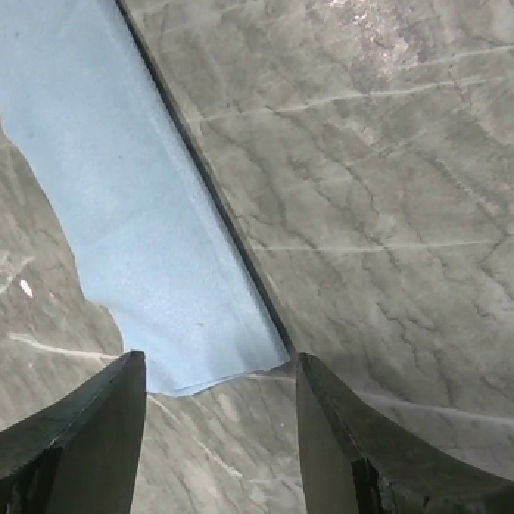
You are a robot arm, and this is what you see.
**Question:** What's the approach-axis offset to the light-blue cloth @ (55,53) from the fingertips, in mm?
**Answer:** Roughly 82 millimeters.

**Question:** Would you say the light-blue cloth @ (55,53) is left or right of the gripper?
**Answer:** Left.

